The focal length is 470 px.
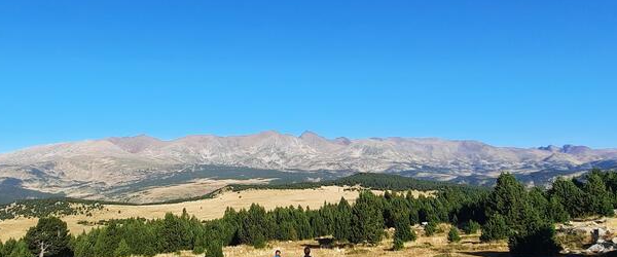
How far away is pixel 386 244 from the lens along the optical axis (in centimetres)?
6427

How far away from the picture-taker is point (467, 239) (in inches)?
2534

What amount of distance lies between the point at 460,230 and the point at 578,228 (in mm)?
30565

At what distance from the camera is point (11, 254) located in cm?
5179

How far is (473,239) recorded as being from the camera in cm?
6377

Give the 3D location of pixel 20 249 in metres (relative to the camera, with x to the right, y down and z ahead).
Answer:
(-36.27, 15.32, 53.53)

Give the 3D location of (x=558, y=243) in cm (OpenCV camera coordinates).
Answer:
(2155, 1034, 4654)

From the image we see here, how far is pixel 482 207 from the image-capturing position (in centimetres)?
8631

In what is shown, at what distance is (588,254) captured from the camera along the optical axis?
38.6 m

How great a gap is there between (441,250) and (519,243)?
347 inches

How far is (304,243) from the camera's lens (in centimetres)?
7737

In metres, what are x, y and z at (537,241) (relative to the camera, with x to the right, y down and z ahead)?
(17.93, 9.26, 42.14)

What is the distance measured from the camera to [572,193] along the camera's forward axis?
84666mm

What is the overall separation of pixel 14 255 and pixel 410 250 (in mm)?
44982

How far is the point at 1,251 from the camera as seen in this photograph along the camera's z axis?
59517mm

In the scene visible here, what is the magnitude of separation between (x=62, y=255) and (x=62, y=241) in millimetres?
2488
